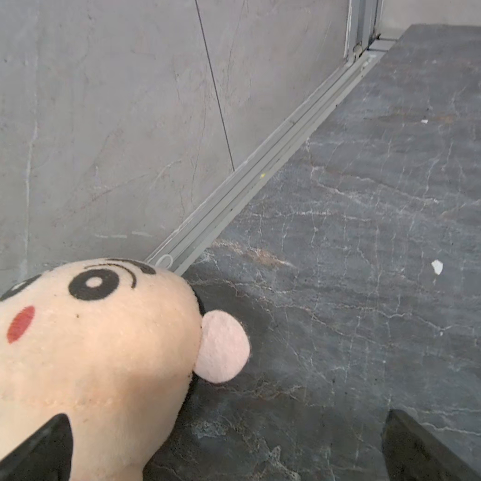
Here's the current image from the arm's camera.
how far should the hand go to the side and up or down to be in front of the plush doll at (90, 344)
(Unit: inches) Left 2.2 inches, up 0.1 inches
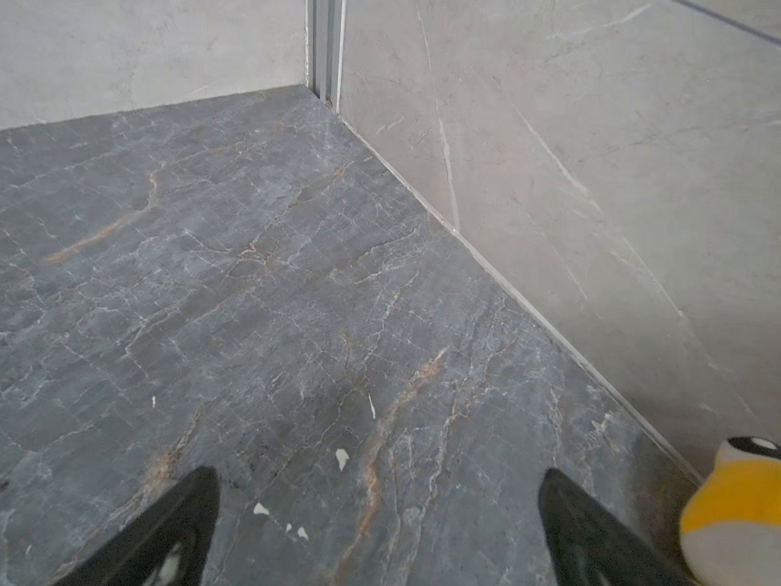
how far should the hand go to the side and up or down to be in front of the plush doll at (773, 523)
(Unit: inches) Right 7.2 inches, down 2.8 inches
